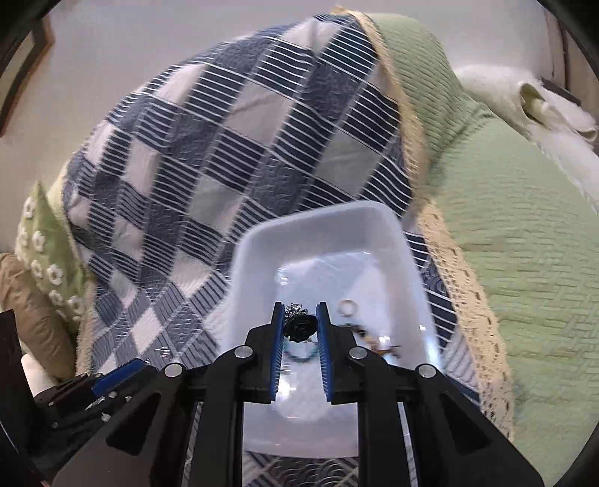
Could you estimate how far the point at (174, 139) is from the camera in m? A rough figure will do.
0.27 m
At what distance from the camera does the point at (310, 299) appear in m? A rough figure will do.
0.30 m
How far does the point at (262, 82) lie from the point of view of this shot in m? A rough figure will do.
0.24 m
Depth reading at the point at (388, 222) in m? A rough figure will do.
0.26 m
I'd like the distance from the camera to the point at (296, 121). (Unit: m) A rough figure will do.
0.26 m
